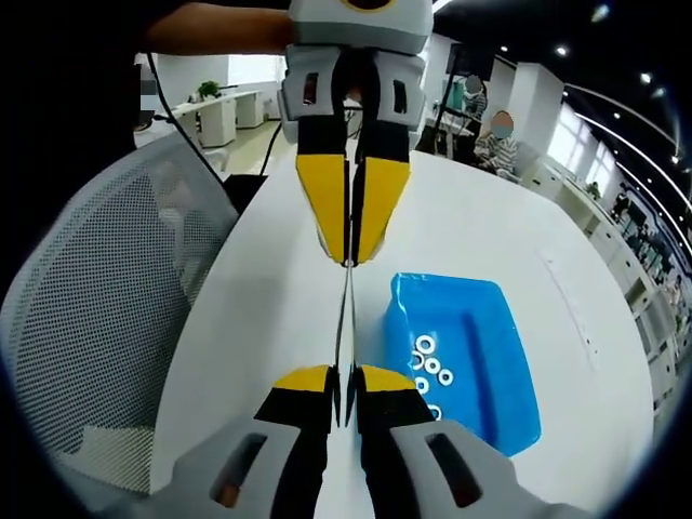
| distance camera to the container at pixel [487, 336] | 19.7 centimetres |
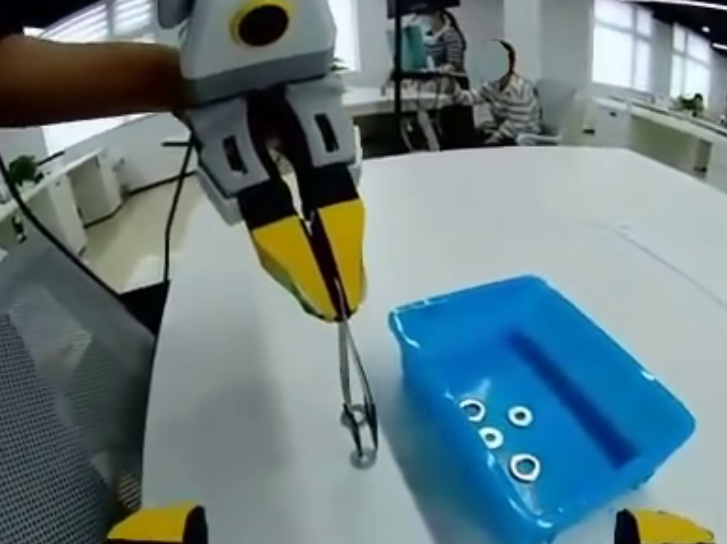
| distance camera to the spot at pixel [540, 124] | 207.4 centimetres |
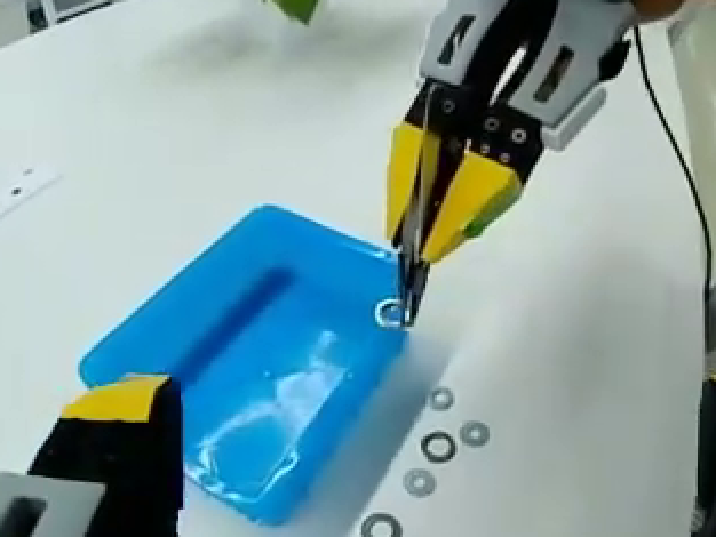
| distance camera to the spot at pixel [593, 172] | 43.9 centimetres |
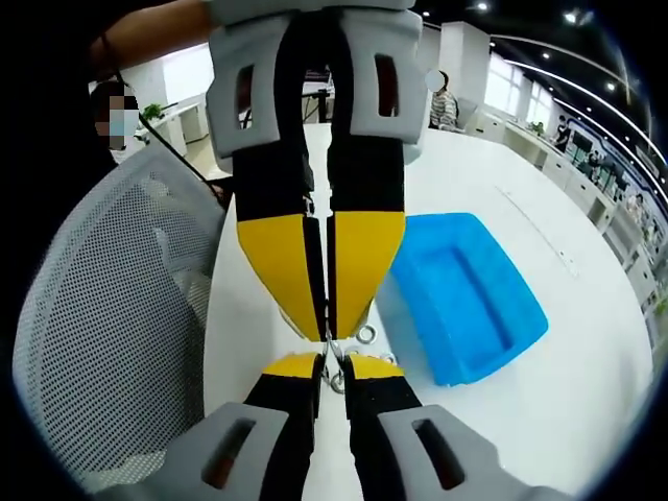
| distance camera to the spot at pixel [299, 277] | 6.6 centimetres |
